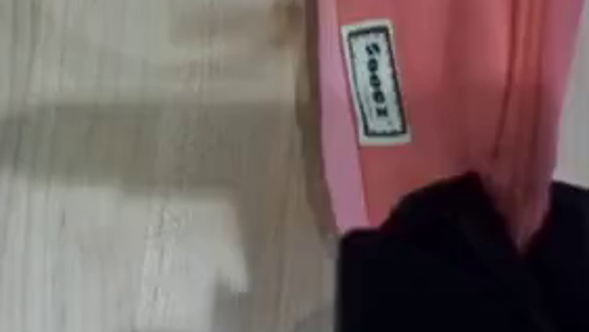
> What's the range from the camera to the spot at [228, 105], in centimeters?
27.0 cm
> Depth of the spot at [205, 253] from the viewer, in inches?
10.5 in
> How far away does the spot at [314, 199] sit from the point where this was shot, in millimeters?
270 mm
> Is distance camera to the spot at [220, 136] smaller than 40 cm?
yes
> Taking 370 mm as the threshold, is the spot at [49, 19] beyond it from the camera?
no
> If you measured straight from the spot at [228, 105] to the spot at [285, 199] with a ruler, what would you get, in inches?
1.5 in
